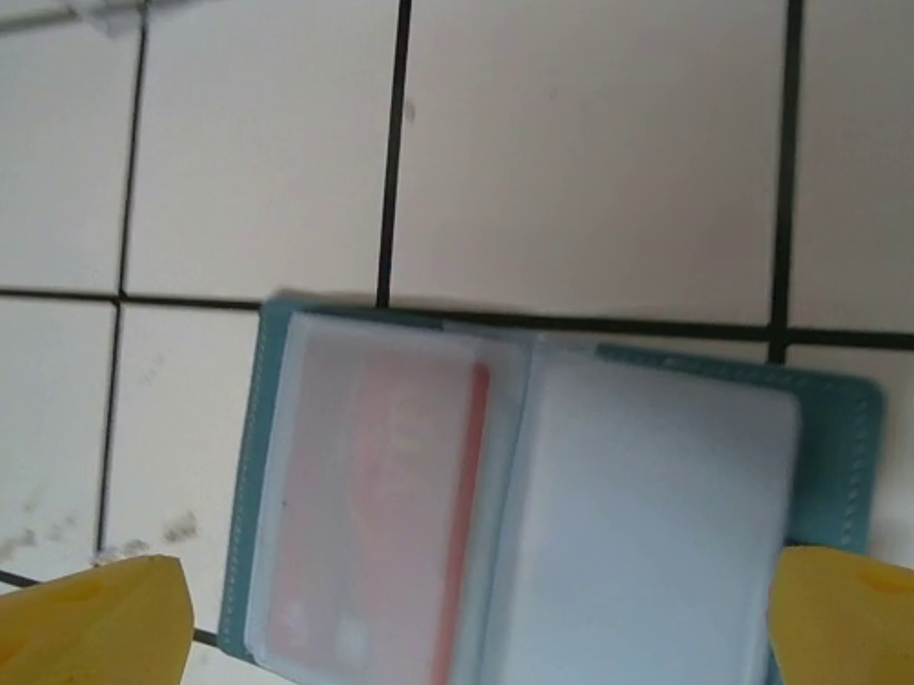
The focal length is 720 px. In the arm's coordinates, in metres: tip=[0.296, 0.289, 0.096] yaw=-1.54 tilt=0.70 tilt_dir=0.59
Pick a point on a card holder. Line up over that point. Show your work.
Card holder: pixel (552, 538)
Spot straight below the gripper: (607, 515)
Gap right in the image ≈ -0.013 m
Gap up in the image ≈ -0.006 m
Image right, in the arm's axes = (cos(yaw), sin(yaw)) = (cos(-1.54), sin(-1.54)) = (0.031, -1.000)
Image up, in the arm's axes = (-sin(yaw), cos(yaw)) = (1.000, 0.031)
Move = gap right × image right + gap up × image up = -0.013 × (0.031, -1.000) + (-0.006) × (1.000, 0.031) = (-0.006, 0.013) m
Target = tip + move = (0.296, 0.289) + (-0.006, 0.013) = (0.290, 0.302) m
Length of the move = √((-0.006)² + 0.013²) = 0.014 m
Lined up to begin with (within 0.02 m)? 0.014 < 0.02, so yes
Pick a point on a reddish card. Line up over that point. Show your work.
Reddish card: pixel (383, 538)
Spot straight below the gripper: (607, 515)
Gap right in the image ≈ -0.057 m
Gap up in the image ≈ -0.008 m
Image right, in the arm's axes = (cos(yaw), sin(yaw)) = (cos(-1.54), sin(-1.54)) = (0.031, -1.000)
Image up, in the arm's axes = (-sin(yaw), cos(yaw)) = (1.000, 0.031)
Move = gap right × image right + gap up × image up = -0.057 × (0.031, -1.000) + (-0.008) × (1.000, 0.031) = (-0.010, 0.057) m
Target = tip + move = (0.296, 0.289) + (-0.010, 0.057) = (0.286, 0.346) m
Length of the move = √((-0.010)² + 0.057²) = 0.058 m
Lined up to begin with (within 0.02 m)? 0.058 ≥ 0.02, so no
